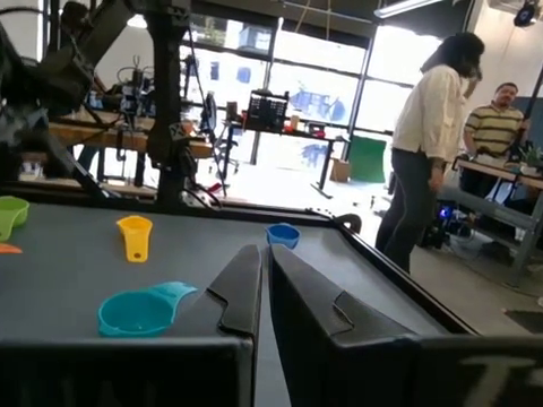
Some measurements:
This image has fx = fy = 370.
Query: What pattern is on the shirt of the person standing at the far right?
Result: Horizontal stripes
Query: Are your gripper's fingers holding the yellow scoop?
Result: No, they aren't
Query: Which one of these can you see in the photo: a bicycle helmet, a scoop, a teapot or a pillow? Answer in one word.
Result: Scoop
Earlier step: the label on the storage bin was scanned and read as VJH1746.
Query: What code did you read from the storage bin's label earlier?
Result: VJH1746
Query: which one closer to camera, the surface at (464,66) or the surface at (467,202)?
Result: surface at (464,66)
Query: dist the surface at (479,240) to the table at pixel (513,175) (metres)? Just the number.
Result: 1.42
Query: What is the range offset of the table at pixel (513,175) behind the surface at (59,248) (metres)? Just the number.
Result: 2.43
